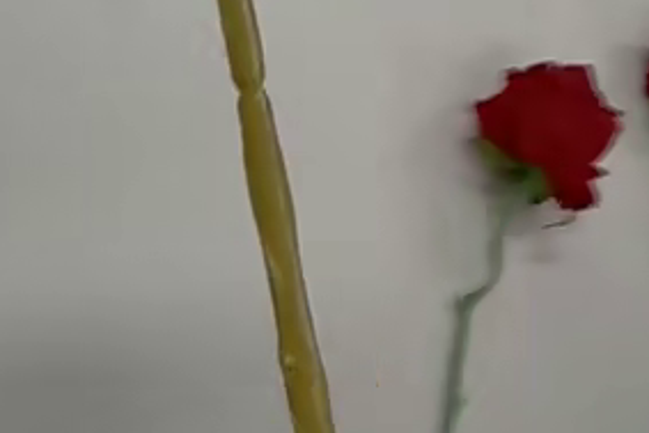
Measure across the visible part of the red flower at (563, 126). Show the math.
Real size ≈ 6.8 cm
Opposite edges: (506, 76), (597, 156)
Apparent size = √((597 - 506)² + (156 - 76)²) = 121 px
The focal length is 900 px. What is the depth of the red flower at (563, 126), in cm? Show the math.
Depth = focal length · real size / apparent size = 900 · 6.8 / 121 = 50.6 cm
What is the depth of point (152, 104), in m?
0.437
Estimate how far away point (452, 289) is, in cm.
50.4
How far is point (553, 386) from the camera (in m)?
0.524
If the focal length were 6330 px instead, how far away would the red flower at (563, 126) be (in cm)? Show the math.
Depth = focal length · real size / apparent size = 6330 · 6.8 / 121 = 355.7 cm
